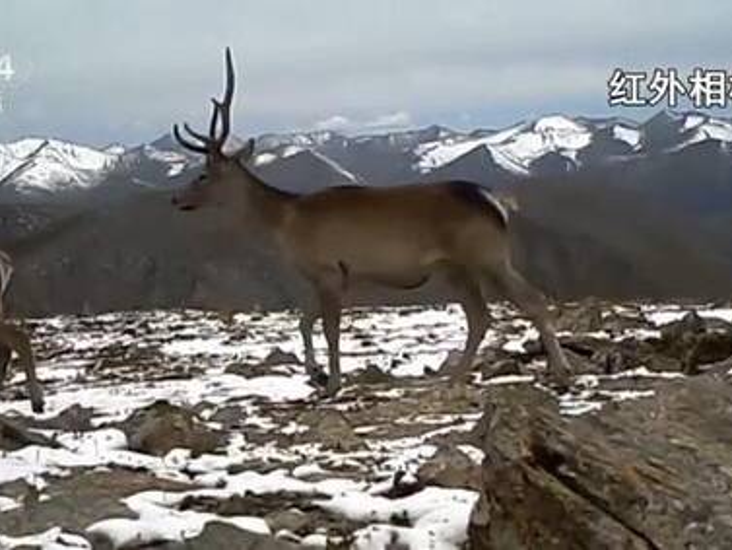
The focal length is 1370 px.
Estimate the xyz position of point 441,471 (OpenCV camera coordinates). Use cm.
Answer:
(42, 110, 763)

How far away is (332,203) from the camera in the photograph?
1350 centimetres

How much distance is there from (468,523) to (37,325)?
59.0 ft

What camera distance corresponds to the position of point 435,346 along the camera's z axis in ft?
53.9

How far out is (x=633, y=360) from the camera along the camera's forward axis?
13298mm

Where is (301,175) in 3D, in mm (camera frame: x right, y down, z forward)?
(-3515, -5445, 75445)

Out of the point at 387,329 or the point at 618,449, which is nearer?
the point at 618,449

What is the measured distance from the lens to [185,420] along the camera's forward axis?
949 cm

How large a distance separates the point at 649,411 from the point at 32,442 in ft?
13.9

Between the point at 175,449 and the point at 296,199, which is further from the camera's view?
the point at 296,199

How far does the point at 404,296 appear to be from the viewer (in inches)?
1433

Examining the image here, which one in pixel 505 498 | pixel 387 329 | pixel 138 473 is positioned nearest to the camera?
pixel 505 498

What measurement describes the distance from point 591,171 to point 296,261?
2607 inches

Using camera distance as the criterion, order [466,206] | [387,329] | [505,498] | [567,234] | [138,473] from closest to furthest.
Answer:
[505,498], [138,473], [466,206], [387,329], [567,234]

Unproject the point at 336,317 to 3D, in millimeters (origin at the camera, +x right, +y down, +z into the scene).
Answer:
(-282, 415, 13318)

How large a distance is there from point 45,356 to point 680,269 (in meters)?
33.7

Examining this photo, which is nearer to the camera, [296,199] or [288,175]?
[296,199]

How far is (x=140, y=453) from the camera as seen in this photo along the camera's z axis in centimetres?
917

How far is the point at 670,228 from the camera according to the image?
58625mm

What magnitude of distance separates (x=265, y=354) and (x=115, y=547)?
969 cm

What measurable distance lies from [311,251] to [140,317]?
1118 cm

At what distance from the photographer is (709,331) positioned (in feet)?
45.2

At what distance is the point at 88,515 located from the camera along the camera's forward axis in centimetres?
705
